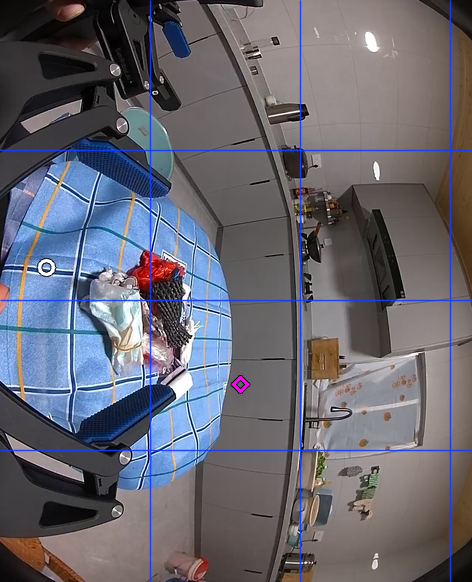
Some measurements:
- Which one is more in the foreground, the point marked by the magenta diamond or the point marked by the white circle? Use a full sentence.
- Between the point marked by the magenta diamond and the point marked by the white circle, the one that comes first in depth is the point marked by the white circle.
